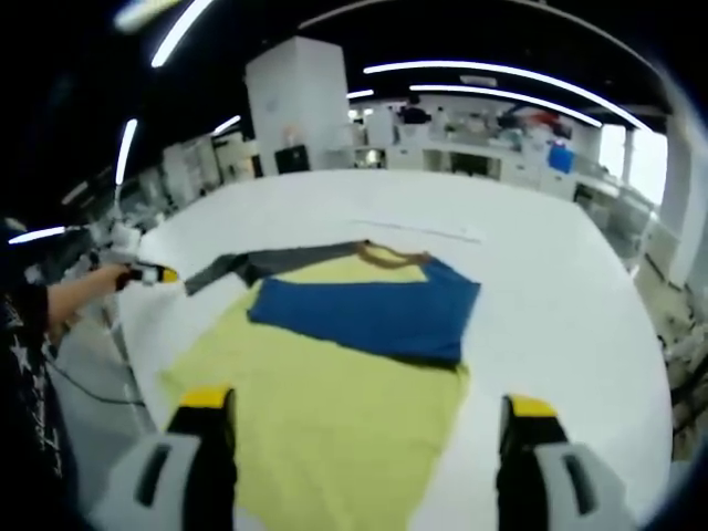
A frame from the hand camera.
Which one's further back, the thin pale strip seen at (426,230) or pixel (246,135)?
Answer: Looks like pixel (246,135).
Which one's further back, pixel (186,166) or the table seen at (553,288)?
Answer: Looks like pixel (186,166).
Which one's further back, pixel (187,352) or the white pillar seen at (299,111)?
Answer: Looks like the white pillar seen at (299,111).
